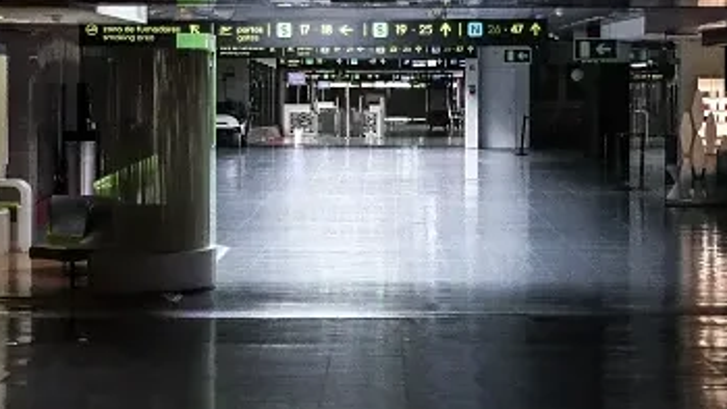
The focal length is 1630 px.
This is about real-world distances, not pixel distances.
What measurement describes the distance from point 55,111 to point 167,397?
1659 cm

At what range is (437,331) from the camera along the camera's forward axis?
12.9m

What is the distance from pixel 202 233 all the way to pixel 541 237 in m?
7.02

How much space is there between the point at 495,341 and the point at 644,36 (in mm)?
15100

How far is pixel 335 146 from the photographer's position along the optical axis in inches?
2423

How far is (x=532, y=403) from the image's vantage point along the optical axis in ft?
32.0

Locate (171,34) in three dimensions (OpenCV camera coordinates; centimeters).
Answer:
(-297, -264, 2519)

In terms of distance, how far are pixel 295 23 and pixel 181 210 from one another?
440 inches

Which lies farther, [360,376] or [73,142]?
[73,142]

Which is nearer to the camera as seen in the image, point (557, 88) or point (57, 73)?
point (57, 73)

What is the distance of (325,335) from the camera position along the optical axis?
1266 cm

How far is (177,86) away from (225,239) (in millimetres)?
6189

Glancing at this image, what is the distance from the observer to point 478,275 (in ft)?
56.1

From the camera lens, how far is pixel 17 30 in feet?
80.3

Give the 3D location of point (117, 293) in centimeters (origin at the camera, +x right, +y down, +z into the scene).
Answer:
(-230, 83, 1534)

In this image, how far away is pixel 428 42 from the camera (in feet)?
87.7

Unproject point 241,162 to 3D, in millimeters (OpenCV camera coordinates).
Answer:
(-3474, -1189, 46669)

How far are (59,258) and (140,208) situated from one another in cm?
89

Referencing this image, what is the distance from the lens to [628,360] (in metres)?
11.4

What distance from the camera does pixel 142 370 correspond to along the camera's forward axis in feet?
36.0

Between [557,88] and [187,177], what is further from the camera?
[557,88]

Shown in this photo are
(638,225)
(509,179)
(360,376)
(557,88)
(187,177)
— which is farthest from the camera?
(557,88)

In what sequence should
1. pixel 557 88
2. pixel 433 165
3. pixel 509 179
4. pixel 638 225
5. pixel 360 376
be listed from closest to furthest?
pixel 360 376 < pixel 638 225 < pixel 509 179 < pixel 433 165 < pixel 557 88
